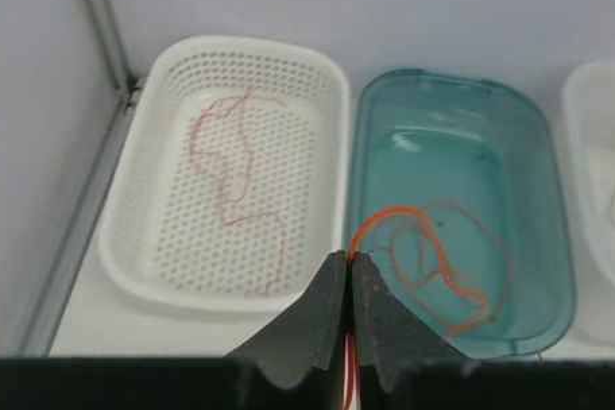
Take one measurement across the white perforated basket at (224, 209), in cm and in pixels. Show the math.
True span ≈ 24.2 cm
Edge pixels: (120, 161), (344, 188)
Span in the image = √((344 − 120)² + (188 − 161)²) = 226 px
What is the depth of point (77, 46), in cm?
63.3
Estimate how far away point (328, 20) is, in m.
0.655
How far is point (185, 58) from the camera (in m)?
0.670
